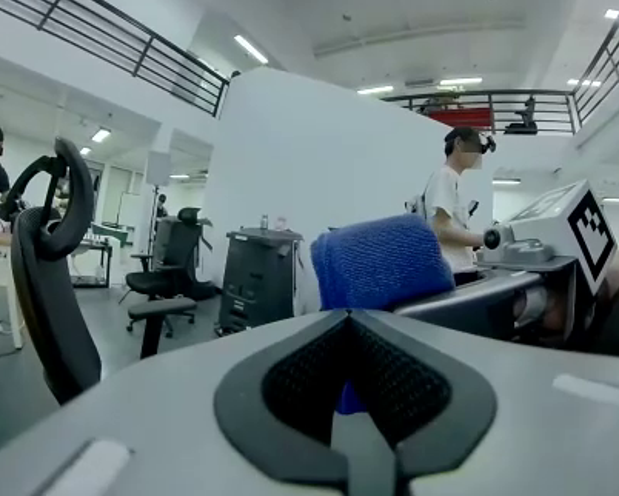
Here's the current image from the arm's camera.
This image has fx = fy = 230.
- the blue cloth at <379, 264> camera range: 13.8 cm
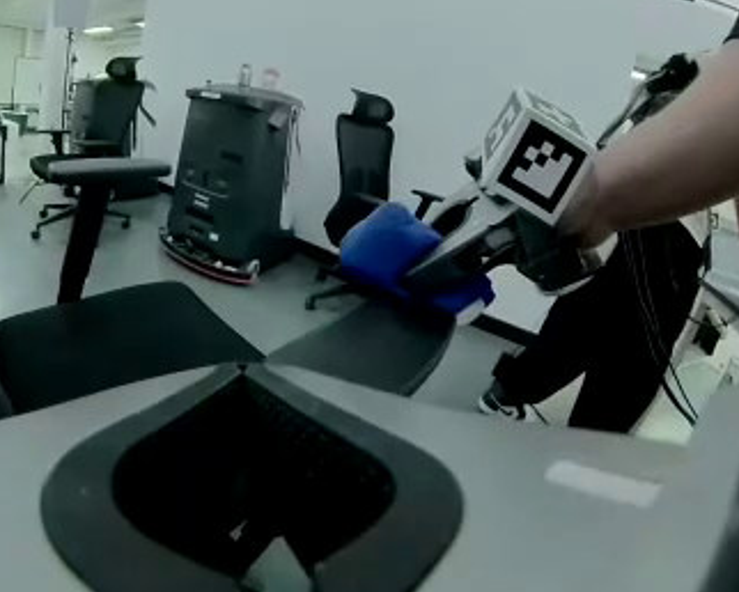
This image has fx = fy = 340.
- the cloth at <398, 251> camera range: 33.3 cm
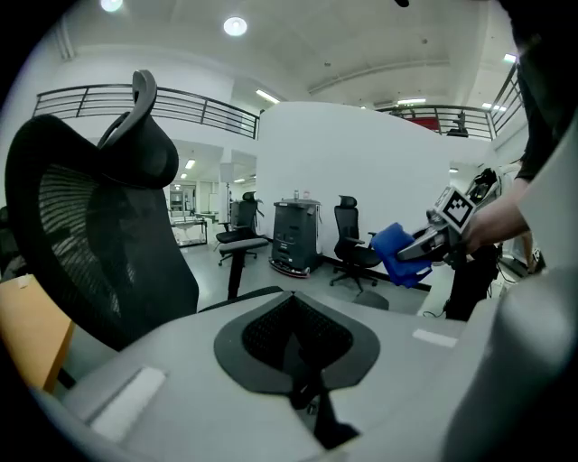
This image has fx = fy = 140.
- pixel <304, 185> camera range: 250.9 cm
